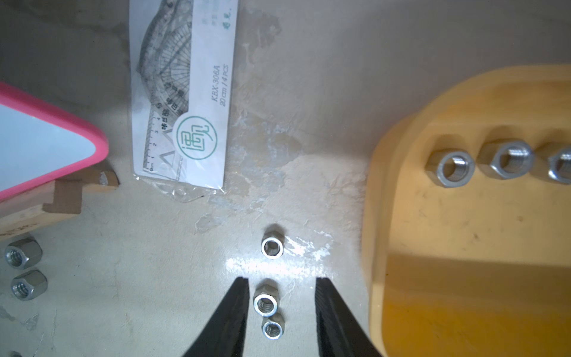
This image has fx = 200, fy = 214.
Along the gripper's pointing direction, how far is the fingertip plane from the silver nut located at column 451, row 166? 7.1 cm.
Quick one: lateral offset from the jaws to the silver nut located at column 451, row 166? 12.1 cm to the right.
Vertically, in the gripper's view, how far is the silver nut located at column 451, row 166 from the jaws' center line? 2.9 cm up.
